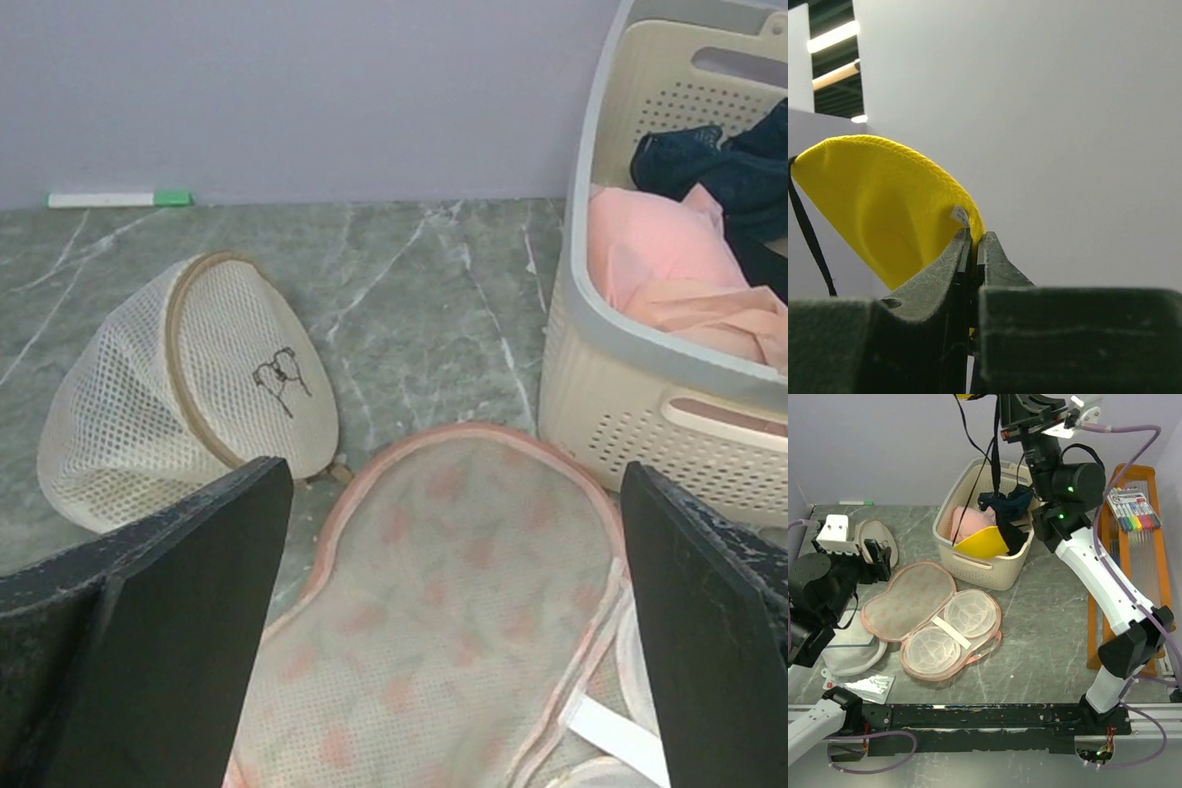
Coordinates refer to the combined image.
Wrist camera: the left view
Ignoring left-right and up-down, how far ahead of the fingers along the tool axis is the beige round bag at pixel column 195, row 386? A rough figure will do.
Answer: 18 cm
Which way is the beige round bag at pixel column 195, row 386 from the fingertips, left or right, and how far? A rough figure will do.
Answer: left 16 cm
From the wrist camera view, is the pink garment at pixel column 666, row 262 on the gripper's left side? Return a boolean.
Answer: false
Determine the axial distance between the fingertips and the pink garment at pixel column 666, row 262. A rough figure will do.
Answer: 30 cm
